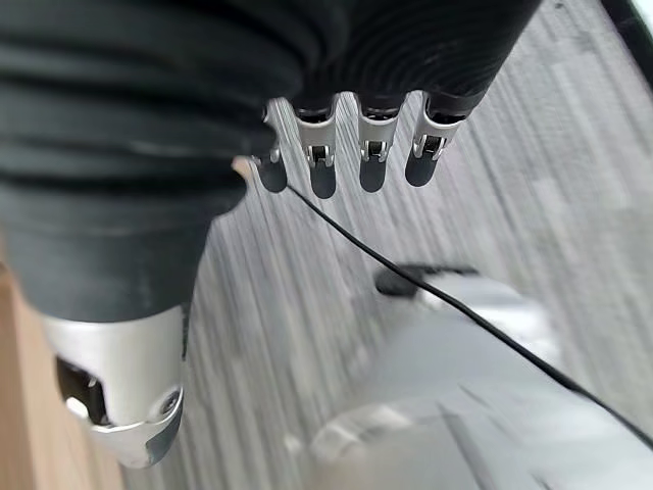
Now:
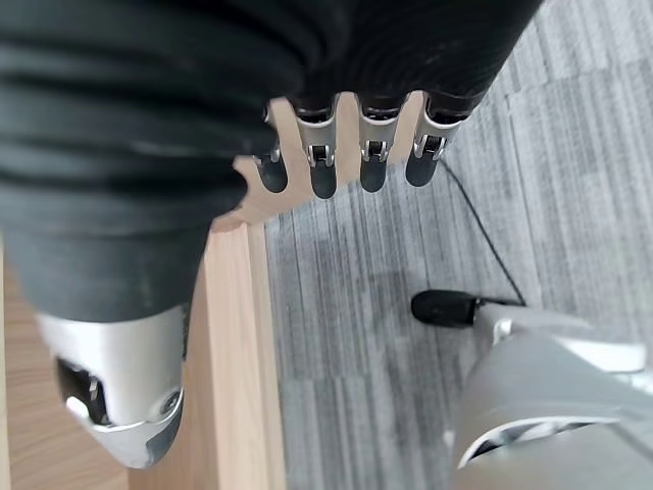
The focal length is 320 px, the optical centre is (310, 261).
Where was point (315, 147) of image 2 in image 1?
on the gripper
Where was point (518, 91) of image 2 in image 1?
hidden
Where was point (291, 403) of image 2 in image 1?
hidden
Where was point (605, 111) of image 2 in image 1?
hidden
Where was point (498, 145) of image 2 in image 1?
[299, 178]
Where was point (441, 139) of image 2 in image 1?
on the gripper
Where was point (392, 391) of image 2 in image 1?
[236, 418]
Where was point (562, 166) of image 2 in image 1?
[348, 191]
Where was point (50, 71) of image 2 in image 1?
on the gripper
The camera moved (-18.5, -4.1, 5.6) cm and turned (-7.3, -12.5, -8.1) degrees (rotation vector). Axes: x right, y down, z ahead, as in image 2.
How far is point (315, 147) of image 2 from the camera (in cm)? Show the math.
Same point in image 1: it moves with the camera, so can't triangulate
Depth by eye ≈ 15.1 cm
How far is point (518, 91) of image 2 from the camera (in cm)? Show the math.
Same point in image 1: hidden, so can't triangulate
Depth by eye ≈ 56.7 cm
